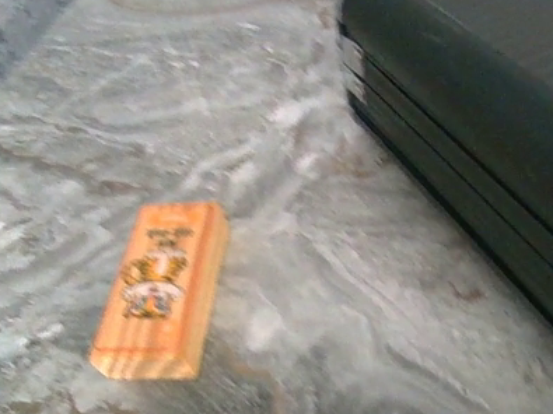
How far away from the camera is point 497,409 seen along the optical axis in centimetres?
14.0

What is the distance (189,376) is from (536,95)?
0.124 metres

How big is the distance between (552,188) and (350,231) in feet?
0.284

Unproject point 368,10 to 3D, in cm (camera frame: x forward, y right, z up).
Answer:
(17.1, 2.9, 6.0)

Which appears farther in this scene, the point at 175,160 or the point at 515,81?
the point at 175,160

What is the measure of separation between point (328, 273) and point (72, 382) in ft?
0.287

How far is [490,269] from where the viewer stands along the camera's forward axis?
170 mm

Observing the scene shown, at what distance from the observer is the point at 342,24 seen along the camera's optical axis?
189 mm

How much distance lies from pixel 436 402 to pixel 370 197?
3.19 inches

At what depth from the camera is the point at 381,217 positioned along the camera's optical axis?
7.65 inches

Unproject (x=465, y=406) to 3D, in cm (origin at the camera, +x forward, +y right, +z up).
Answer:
(14.3, 5.2, -5.5)

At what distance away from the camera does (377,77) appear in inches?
7.04

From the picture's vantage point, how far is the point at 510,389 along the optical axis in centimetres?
14.3

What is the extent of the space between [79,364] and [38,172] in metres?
0.104

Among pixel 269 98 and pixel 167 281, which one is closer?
pixel 167 281

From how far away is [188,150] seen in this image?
9.48 inches

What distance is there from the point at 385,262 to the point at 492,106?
68 millimetres

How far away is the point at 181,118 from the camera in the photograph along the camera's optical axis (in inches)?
10.14

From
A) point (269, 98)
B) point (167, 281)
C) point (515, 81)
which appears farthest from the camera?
point (269, 98)

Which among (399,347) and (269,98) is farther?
(269,98)

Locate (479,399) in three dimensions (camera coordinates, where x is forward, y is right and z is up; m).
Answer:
(0.143, 0.056, -0.053)

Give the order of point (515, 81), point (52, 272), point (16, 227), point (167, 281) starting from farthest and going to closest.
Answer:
1. point (16, 227)
2. point (52, 272)
3. point (167, 281)
4. point (515, 81)

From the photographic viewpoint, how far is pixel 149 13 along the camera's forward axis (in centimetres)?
33.1
